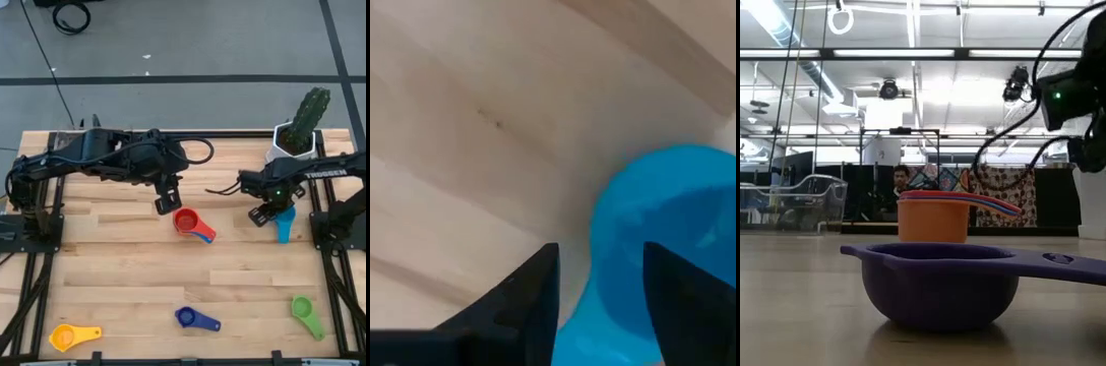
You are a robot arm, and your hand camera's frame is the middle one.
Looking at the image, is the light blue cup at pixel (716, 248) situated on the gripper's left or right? right
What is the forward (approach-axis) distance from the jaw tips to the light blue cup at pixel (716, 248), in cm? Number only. 2.9
